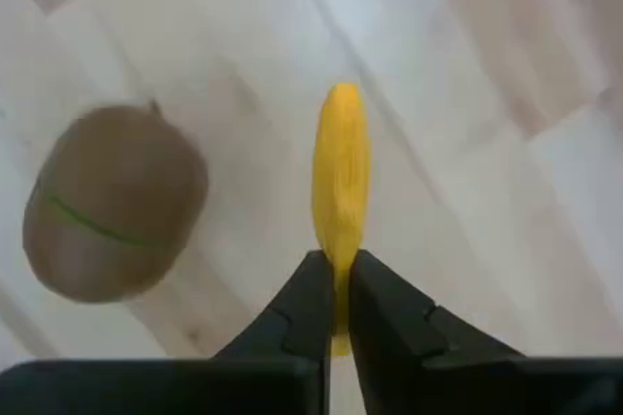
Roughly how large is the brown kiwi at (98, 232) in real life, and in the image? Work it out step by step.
Actual size ≈ 6.3 cm
Endpoints: (64, 295), (161, 118)
Apparent size = √((161 − 64)² + (295 − 118)²) = 202 px
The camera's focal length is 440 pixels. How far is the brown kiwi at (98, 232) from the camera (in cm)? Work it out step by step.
Depth = focal length × actual size / apparent size = 440 × 6.3 / 202 = 13.7 cm
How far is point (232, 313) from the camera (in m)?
0.18
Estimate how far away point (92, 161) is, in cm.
12.7
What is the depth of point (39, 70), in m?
0.16
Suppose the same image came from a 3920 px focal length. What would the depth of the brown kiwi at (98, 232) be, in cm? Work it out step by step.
Depth = focal length × actual size / apparent size = 3920 × 6.3 / 202 = 122.3 cm
